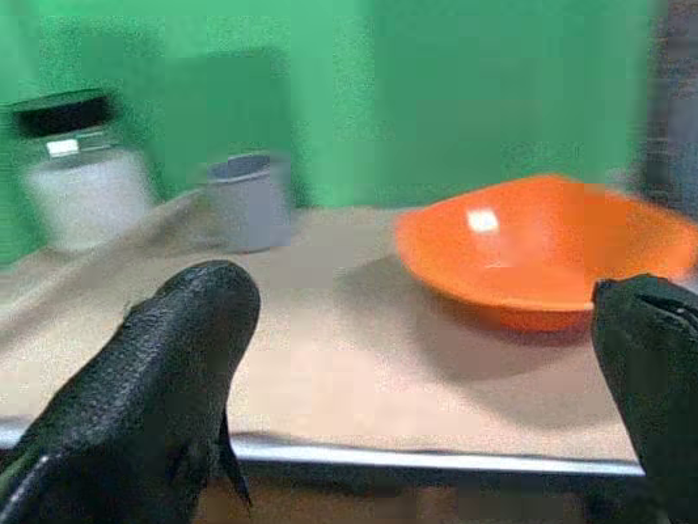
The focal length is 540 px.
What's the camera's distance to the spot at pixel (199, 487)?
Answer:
Estimated at 0.077 m.
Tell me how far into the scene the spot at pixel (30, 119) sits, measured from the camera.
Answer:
That's 0.517 m.
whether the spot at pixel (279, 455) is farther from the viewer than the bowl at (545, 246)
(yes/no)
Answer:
no
